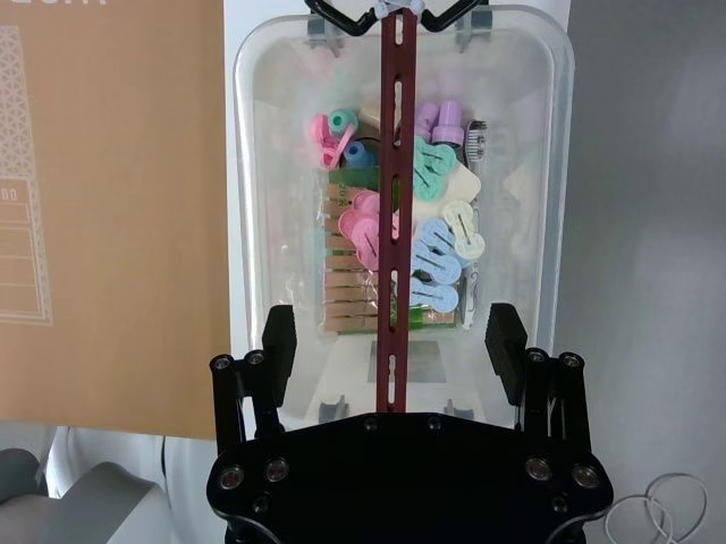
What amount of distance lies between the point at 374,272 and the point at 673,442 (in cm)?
100.4

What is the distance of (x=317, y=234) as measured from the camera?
40.7cm

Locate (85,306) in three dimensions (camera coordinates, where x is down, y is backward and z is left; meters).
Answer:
(0.040, -0.516, 0.322)

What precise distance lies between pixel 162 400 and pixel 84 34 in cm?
40.8

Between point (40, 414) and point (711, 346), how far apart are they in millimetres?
1209

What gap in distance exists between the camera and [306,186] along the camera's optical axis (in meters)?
0.399

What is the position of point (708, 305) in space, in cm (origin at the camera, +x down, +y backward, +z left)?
(6.9, -91.0, -71.8)

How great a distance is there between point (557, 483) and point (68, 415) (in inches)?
24.41

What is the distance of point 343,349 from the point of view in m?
0.400

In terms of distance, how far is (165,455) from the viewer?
0.708m

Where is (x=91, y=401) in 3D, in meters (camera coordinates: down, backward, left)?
(0.160, -0.544, 0.332)

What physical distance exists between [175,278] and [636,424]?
103.0 centimetres

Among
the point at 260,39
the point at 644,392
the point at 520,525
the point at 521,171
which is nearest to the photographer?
the point at 520,525

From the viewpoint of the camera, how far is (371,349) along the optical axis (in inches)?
15.81

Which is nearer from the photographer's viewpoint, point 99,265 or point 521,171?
point 521,171

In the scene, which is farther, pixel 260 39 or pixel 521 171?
pixel 521 171

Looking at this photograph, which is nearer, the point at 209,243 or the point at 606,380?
the point at 209,243

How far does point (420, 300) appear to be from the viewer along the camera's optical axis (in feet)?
1.280

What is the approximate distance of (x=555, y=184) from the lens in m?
0.254

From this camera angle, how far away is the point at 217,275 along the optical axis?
0.493m

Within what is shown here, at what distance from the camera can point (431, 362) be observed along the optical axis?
38.4cm

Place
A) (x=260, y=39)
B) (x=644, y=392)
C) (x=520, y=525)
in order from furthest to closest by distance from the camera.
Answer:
(x=644, y=392) > (x=260, y=39) > (x=520, y=525)

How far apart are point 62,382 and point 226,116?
1.258 ft
